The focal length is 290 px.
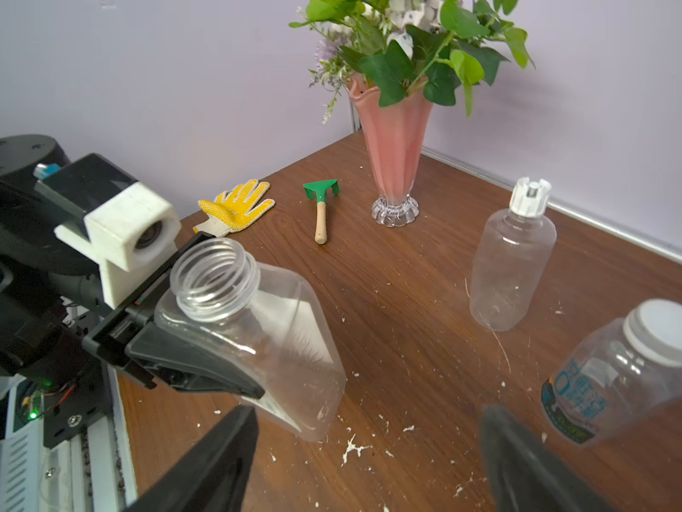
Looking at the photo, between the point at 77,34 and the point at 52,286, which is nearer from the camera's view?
the point at 52,286

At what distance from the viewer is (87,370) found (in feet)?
1.393

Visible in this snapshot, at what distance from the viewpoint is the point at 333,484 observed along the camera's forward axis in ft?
0.970

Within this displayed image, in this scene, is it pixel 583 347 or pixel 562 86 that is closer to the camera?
pixel 583 347

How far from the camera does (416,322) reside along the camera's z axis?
0.406 m

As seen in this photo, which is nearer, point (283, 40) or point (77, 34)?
point (77, 34)

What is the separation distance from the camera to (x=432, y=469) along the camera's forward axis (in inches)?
11.40

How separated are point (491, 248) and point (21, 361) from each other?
56.3cm

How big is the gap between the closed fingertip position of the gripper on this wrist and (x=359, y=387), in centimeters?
28.2

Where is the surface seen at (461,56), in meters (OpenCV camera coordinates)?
(0.116, -0.178, 0.271)

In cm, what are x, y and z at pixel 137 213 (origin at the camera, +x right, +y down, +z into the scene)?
(-9.8, -1.9, 14.5)

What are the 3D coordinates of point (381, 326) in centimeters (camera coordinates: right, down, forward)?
(6.0, 9.5, 41.0)

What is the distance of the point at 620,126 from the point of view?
0.395 m

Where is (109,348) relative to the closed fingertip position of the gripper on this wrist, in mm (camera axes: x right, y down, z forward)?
(-145, 1, 86)

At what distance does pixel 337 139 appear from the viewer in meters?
0.872

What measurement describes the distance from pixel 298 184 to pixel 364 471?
572 mm

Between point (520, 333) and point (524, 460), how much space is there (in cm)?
36.5

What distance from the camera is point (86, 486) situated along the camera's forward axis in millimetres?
342

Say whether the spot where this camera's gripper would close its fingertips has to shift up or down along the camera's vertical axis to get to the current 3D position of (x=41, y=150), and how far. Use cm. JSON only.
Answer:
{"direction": "up", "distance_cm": 11.6}

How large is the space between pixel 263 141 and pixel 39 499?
0.681m

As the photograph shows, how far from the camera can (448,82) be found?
34.7cm

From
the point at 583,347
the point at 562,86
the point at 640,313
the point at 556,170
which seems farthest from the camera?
the point at 556,170

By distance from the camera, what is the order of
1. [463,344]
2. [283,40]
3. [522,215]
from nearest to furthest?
1. [522,215]
2. [463,344]
3. [283,40]

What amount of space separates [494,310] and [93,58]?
2.442 ft

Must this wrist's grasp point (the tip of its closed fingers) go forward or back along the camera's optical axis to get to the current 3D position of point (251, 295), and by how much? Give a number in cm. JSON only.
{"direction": "forward", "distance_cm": 5.0}

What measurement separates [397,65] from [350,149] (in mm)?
476

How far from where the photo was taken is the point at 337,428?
1.084 ft
